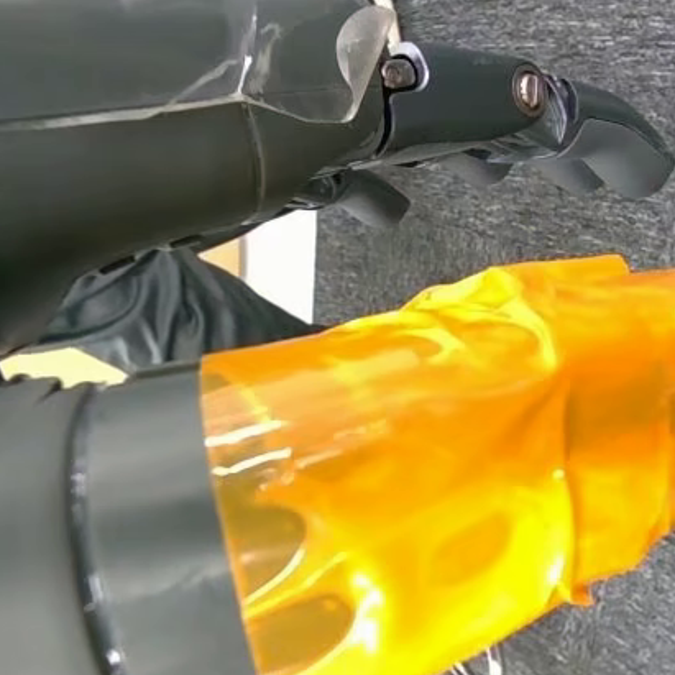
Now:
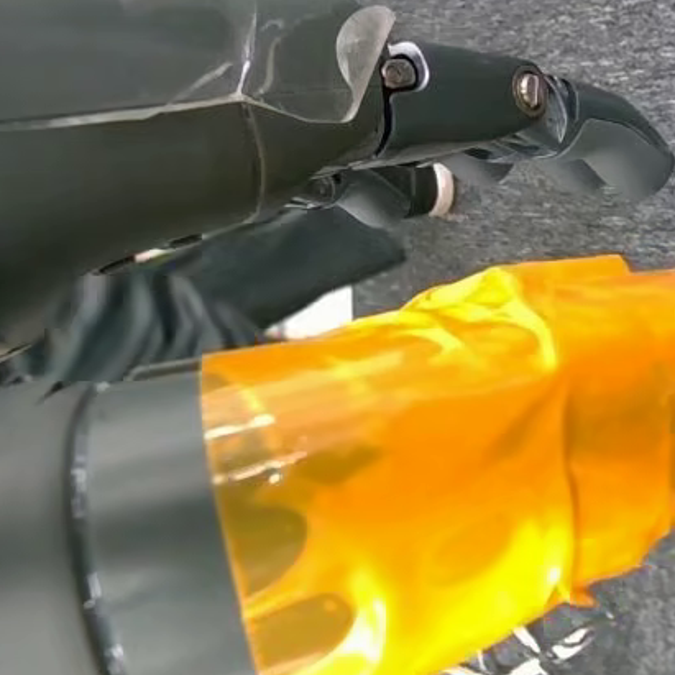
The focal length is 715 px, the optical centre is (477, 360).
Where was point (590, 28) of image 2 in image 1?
out of view
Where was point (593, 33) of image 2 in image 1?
out of view
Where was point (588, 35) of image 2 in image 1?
out of view
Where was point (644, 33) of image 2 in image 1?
out of view
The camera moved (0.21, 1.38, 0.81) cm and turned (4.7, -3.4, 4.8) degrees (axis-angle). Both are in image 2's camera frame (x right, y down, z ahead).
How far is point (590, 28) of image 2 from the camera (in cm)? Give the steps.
In image 1: out of view, so can't triangulate
Estimated depth: about 71.8 cm
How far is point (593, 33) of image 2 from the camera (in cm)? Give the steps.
In image 1: out of view, so can't triangulate
Estimated depth: about 71.5 cm
